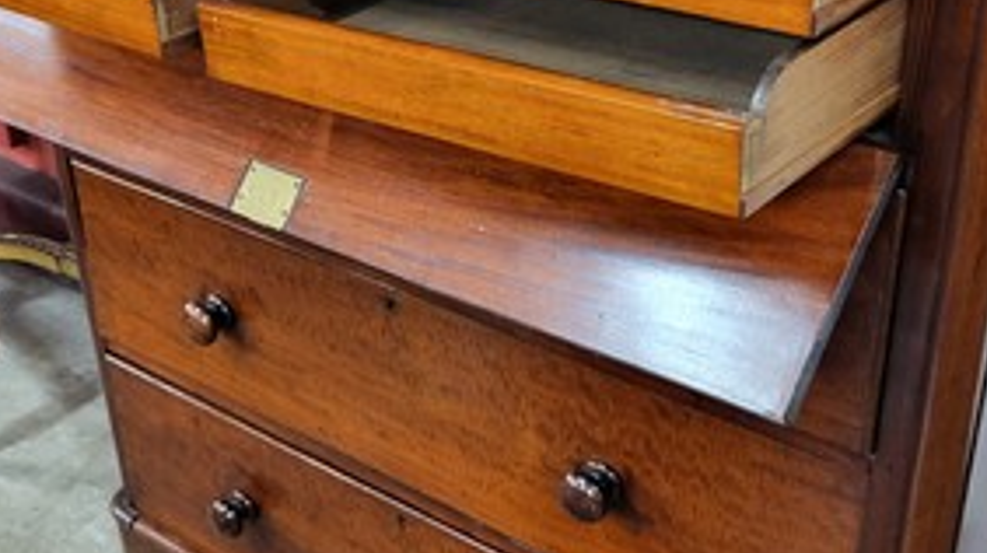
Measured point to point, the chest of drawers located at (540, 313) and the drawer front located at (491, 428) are 1.0 ft apart.
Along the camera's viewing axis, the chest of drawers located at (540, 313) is 5.5 ft out.
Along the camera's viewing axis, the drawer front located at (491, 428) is 6.4 ft out.
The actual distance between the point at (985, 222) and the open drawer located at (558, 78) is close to 1.2 ft.
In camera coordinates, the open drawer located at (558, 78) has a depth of 4.9 ft.
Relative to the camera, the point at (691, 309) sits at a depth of 5.3 ft.
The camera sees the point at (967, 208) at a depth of 5.2 ft.
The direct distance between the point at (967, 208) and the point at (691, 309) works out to 0.8 ft.
